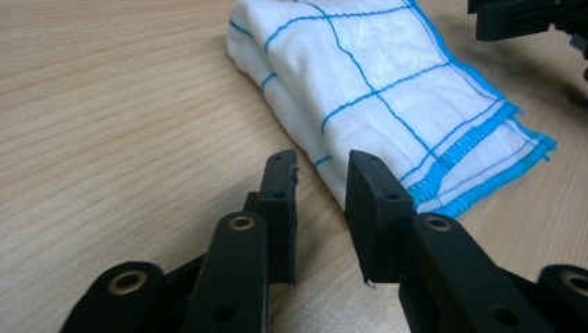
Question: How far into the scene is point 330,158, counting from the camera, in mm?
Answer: It's roughly 125 mm from the lens.

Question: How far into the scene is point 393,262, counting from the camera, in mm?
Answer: Maybe 75 mm.

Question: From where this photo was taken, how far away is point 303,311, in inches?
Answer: I'd say 3.9 in.

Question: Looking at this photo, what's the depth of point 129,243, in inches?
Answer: Point 129,243 sits about 3.7 in away.

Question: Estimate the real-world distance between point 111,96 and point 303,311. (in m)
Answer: I'd say 0.113 m.

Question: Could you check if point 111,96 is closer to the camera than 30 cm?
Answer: Yes

